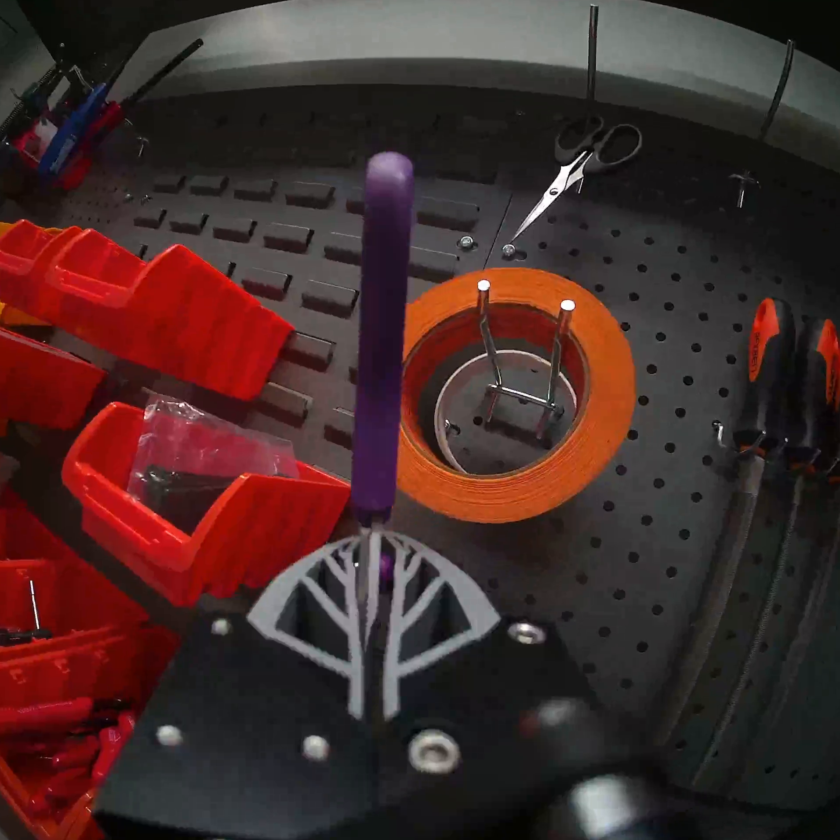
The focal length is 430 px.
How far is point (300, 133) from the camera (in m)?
0.44
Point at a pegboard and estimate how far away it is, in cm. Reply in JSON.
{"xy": [252, 179], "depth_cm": 44.3}
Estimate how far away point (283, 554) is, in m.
0.26
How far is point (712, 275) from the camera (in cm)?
27.7
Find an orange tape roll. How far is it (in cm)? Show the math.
Location: (443, 327)
Edges: (512, 521), (524, 268)
Apparent size = sqrt((524 - 512)^2 + (521 - 268)^2) = 253 px
Physical size ≈ 11.1 cm
Depth = focal length * physical size / apparent size = 430 * 11.1 / 253 = 18.9 cm
